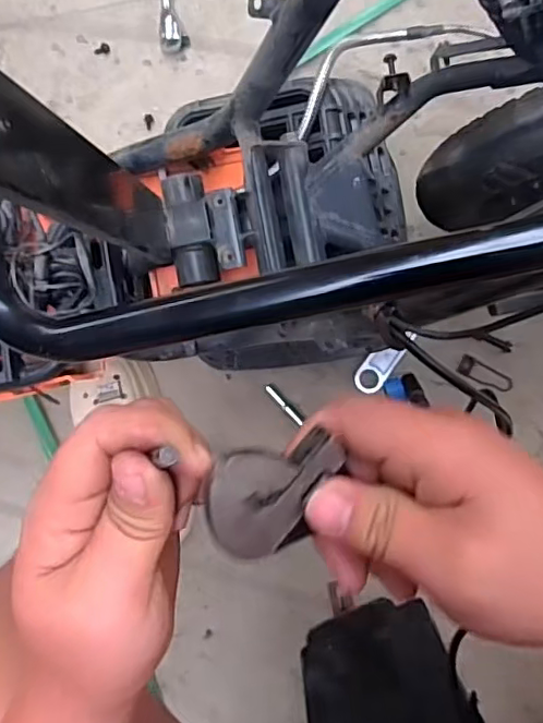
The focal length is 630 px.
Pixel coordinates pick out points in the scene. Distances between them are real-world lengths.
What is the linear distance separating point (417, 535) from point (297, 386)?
63.2 centimetres

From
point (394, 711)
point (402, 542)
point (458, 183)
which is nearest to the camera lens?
point (402, 542)

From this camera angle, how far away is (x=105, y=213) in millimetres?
580

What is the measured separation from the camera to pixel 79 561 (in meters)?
0.238

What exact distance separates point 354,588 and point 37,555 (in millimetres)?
122

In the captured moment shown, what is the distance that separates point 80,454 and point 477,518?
0.142 metres

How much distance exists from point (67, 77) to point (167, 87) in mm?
155

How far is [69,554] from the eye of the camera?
0.239 metres

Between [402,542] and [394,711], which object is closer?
[402,542]

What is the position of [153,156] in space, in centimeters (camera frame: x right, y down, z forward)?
(-11.6, -20.2, 59.2)

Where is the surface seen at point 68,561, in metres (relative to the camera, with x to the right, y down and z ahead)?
(-0.073, 0.070, 0.238)

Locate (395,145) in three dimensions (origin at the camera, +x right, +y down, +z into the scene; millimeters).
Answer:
(171, -298, 827)

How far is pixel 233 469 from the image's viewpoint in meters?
0.230

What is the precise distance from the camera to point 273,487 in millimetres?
238

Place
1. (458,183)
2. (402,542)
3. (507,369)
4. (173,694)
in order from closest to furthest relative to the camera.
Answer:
1. (402,542)
2. (458,183)
3. (507,369)
4. (173,694)

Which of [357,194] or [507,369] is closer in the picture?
[357,194]

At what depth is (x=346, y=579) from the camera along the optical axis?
0.264 metres

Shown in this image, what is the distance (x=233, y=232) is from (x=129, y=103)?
0.464 metres

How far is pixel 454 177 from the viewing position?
50.2 cm

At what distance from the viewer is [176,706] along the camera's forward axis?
0.893 metres

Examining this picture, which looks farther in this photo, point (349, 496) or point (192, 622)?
point (192, 622)

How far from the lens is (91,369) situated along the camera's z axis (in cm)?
68.2

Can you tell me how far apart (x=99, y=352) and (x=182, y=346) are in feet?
1.089
